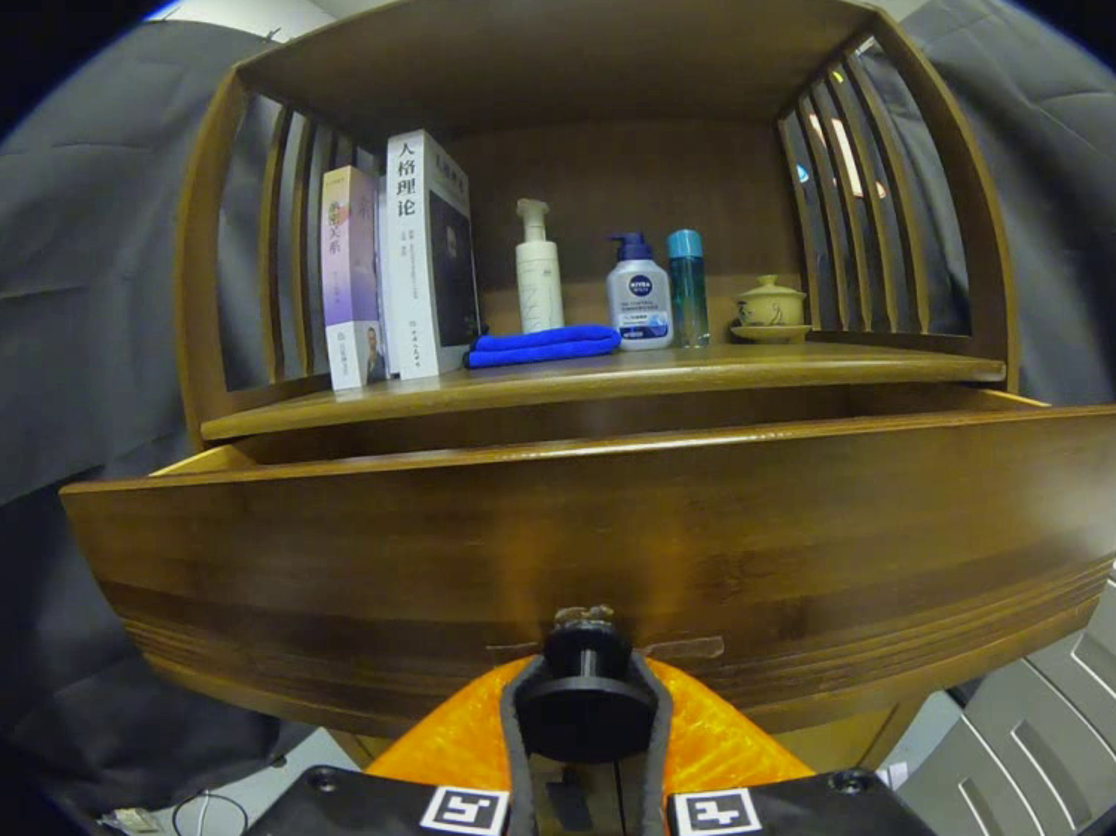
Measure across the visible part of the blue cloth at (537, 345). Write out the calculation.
True span: about 13.5 cm
Edges: (469, 353), (618, 337)
Apparent span = sqrt((618 - 469)^2 + (353 - 337)^2) = 150 px
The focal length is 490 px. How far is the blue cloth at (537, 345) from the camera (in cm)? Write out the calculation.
Distance from the camera = focal length * true span / apparent span = 490 * 13.5 / 150 = 44.1 cm
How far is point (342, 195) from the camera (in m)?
0.317
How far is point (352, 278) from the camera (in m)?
0.347
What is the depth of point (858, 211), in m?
0.375
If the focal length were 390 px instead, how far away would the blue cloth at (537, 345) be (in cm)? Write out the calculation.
Distance from the camera = focal length * true span / apparent span = 390 * 13.5 / 150 = 35.1 cm
